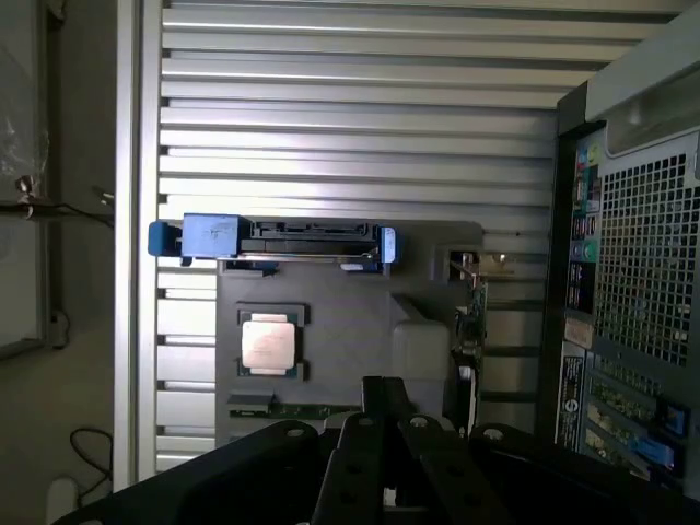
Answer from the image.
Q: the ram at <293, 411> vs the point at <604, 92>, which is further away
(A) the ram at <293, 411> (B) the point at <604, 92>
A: A
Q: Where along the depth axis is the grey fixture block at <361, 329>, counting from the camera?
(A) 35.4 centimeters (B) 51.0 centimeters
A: A
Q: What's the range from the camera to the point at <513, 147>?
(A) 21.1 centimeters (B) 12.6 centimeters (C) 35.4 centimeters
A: C
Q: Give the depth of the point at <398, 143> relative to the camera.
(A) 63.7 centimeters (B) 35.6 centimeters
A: B
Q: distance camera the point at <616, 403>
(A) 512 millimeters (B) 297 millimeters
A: B
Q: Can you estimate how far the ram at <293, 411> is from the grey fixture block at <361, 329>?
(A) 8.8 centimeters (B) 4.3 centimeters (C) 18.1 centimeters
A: A
